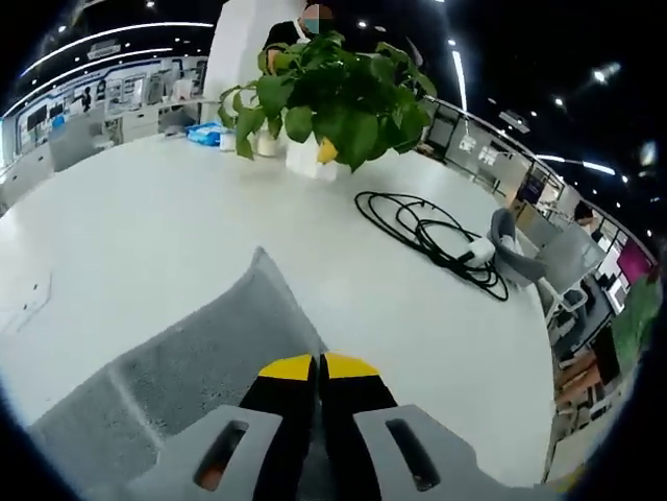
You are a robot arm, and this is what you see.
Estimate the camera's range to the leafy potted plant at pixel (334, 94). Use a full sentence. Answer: The camera sees the leafy potted plant at pixel (334, 94) at a depth of 26.3 centimeters.
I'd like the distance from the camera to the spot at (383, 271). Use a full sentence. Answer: Measured from the camera, the spot at (383, 271) is 25.1 centimeters away.
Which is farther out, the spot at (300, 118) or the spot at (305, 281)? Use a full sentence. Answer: Comparing how far the spot at (300, 118) and the spot at (305, 281) are from the camera, the farther is the spot at (300, 118).
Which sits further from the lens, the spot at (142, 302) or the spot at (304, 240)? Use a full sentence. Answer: From the camera's viewpoint, the farther of the spot at (304, 240) and the spot at (142, 302) is the spot at (304, 240).
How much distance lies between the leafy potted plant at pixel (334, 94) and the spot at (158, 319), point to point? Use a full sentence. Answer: Measured in 3D, the distance from the leafy potted plant at pixel (334, 94) to the spot at (158, 319) is 34.8 centimeters.
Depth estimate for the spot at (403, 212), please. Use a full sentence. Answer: The distance between the lens and the spot at (403, 212) is 39.6 centimeters.
